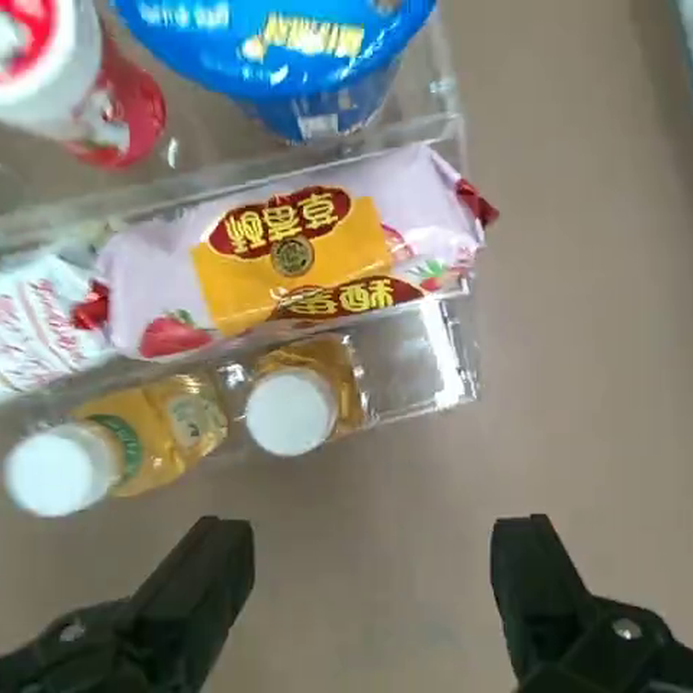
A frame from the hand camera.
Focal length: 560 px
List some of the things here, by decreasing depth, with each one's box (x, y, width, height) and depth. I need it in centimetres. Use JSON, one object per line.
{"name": "yellow bottle", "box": [6, 374, 221, 143], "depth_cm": 29.8}
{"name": "blue lidded cup", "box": [116, 0, 320, 143], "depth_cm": 15.3}

